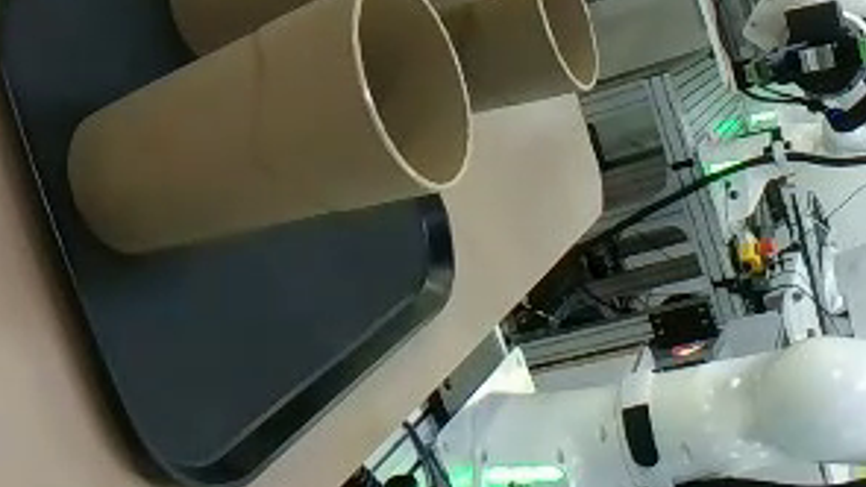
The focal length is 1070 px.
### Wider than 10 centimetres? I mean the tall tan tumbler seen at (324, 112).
No.

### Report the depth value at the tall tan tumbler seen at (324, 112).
Maybe 35.9 centimetres.

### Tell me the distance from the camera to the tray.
Roughly 49.0 centimetres from the viewpoint.

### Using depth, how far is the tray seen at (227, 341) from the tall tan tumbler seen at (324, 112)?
About 18.3 centimetres, straight-line.

